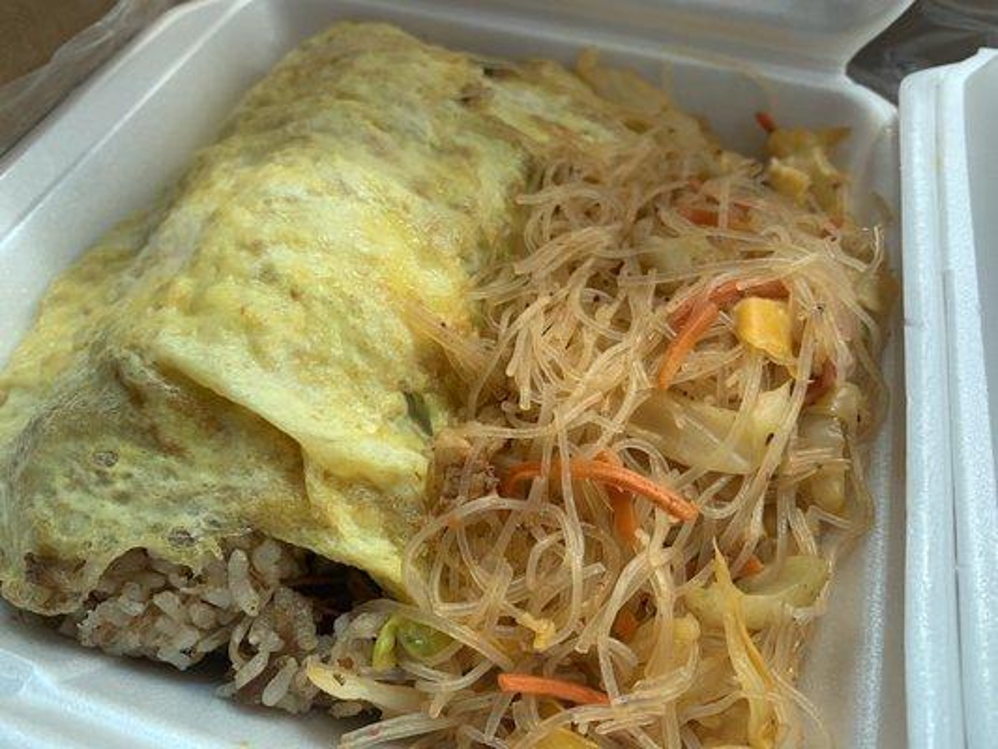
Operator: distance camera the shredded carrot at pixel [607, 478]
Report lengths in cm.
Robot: 35.4 centimetres
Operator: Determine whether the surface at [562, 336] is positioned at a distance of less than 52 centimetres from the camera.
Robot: Yes
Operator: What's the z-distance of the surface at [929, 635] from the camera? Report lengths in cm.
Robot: 31.8 centimetres
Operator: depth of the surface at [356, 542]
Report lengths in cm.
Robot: 34.9 centimetres
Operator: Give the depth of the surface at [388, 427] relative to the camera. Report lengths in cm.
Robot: 36.1 centimetres
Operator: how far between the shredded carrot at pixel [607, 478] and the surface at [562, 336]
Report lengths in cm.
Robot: 4.0 centimetres
